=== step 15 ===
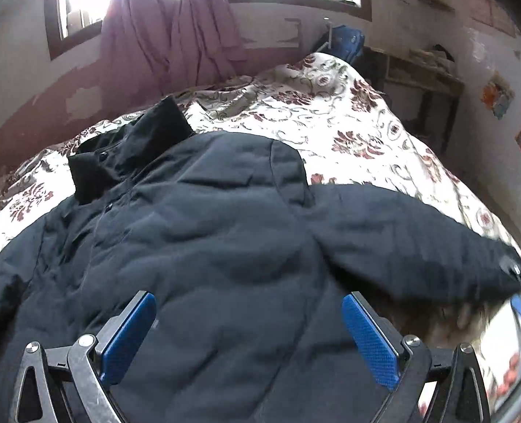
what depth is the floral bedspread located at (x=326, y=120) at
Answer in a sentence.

Looking through the camera, the floral bedspread located at (x=326, y=120) is about 64.3 centimeters away.

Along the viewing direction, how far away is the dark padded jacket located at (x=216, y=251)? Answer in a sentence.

The camera sees the dark padded jacket located at (x=216, y=251) at a depth of 19.5 centimeters.

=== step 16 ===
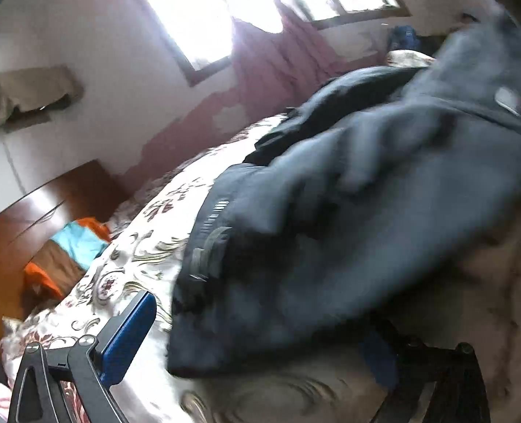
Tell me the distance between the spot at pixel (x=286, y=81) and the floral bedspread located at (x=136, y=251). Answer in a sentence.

distance from the spot at pixel (x=286, y=81) to the floral bedspread located at (x=136, y=251) is roughly 129.3 centimeters

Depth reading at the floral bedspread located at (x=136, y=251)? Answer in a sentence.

The depth of the floral bedspread located at (x=136, y=251) is 28.0 centimeters.

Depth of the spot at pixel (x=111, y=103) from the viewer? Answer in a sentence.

The range from the camera to the spot at pixel (x=111, y=103) is 126.4 centimeters.

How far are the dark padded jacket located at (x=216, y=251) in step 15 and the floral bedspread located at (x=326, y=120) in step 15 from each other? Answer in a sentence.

The dark padded jacket located at (x=216, y=251) in step 15 and the floral bedspread located at (x=326, y=120) in step 15 sit about 60.2 centimeters from each other.

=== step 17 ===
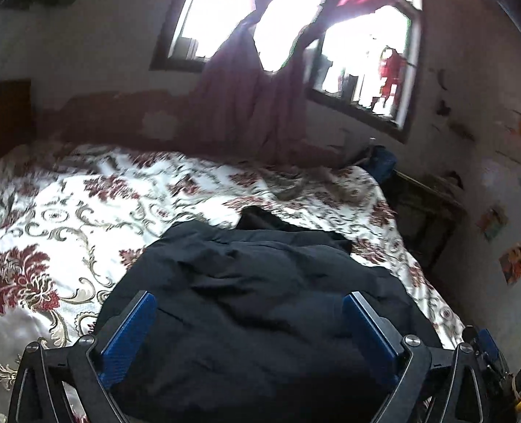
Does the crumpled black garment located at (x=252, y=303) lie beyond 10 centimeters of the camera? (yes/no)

yes

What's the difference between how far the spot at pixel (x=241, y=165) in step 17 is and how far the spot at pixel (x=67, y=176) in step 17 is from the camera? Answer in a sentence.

Measured from the camera, the spot at pixel (x=241, y=165) in step 17 sits behind the spot at pixel (x=67, y=176) in step 17 by 58.6 centimeters.

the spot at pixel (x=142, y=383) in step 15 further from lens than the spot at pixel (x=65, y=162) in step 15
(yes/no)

no

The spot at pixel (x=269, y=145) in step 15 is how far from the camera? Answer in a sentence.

Measured from the camera, the spot at pixel (x=269, y=145) in step 15 is 31.2 centimeters away.

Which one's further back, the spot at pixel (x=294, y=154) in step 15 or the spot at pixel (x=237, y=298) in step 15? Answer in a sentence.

Of the spot at pixel (x=294, y=154) in step 15 and the spot at pixel (x=237, y=298) in step 15, the one sitting further away is the spot at pixel (x=294, y=154) in step 15.

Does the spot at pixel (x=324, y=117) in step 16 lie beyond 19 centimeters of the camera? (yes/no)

yes

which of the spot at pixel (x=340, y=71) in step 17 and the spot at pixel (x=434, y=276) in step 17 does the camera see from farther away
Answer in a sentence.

Between the spot at pixel (x=340, y=71) in step 17 and the spot at pixel (x=434, y=276) in step 17, the object deeper in the scene is the spot at pixel (x=434, y=276) in step 17.

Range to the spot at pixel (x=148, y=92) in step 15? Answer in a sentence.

In camera coordinates, the spot at pixel (x=148, y=92) in step 15 has a depth of 85.0 centimeters.

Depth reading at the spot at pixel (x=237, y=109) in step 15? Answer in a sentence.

Relative to the camera, the spot at pixel (x=237, y=109) in step 15 sits at a depth of 70.1 centimeters.

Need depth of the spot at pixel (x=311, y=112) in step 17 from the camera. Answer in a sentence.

The camera sees the spot at pixel (x=311, y=112) in step 17 at a depth of 122.0 centimeters.

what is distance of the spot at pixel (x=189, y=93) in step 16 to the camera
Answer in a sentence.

By my estimate, the spot at pixel (x=189, y=93) in step 16 is 128.7 centimeters from the camera.

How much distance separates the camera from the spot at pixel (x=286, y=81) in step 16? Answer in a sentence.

The distance between the lens and the spot at pixel (x=286, y=81) in step 16 is 119.9 centimeters.

